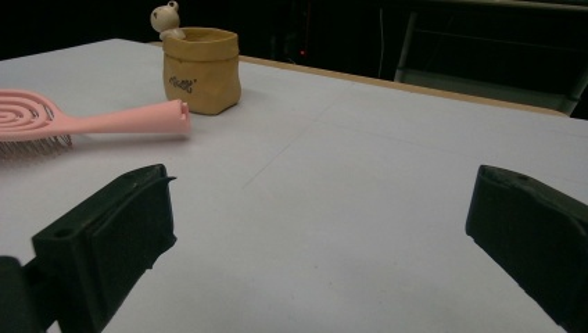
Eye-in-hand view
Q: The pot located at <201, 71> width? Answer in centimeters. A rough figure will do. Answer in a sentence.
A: To fit around the pot located at <201, 71>, the fingers should spread 8cm.
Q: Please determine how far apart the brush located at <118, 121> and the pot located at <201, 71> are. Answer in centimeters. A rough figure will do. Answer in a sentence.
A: The direct distance between the brush located at <118, 121> and the pot located at <201, 71> works out to 9cm.
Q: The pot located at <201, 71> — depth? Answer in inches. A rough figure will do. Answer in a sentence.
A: In camera coordinates, the pot located at <201, 71> has a depth of 12in.
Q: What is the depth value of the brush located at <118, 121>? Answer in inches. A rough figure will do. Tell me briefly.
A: The brush located at <118, 121> is at a depth of 10in.
